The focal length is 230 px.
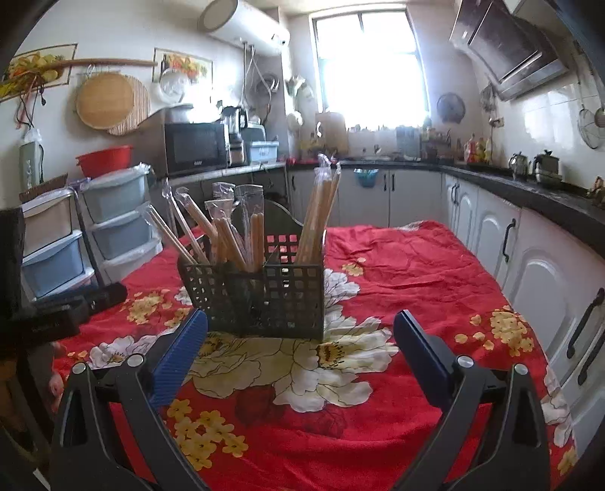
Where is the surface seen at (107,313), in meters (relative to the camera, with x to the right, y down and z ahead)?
(-0.377, 0.127, 0.322)

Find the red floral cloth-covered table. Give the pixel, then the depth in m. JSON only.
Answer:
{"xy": [397, 264], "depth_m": 0.412}

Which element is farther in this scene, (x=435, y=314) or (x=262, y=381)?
(x=435, y=314)

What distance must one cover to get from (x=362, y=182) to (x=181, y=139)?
4.153 ft

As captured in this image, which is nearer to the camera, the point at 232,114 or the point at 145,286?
the point at 145,286

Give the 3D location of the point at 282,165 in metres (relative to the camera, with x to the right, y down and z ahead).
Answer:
(-0.146, -0.681, 1.815)

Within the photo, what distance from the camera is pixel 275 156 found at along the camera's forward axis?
183.2cm

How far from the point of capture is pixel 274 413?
0.575ft

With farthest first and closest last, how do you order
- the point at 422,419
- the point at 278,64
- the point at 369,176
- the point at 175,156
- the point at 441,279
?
the point at 278,64
the point at 369,176
the point at 175,156
the point at 441,279
the point at 422,419

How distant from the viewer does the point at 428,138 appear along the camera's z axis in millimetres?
1720

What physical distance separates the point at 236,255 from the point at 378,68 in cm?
259.9

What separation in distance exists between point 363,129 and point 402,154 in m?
0.470

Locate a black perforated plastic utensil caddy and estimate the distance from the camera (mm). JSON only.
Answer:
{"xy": [261, 298], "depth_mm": 260}

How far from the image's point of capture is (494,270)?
554mm

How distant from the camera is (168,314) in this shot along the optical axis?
0.328 m

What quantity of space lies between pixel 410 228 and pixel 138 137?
137.9cm

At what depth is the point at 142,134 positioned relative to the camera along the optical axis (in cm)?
92.7

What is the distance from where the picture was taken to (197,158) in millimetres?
1045

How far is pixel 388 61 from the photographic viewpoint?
5.583 ft
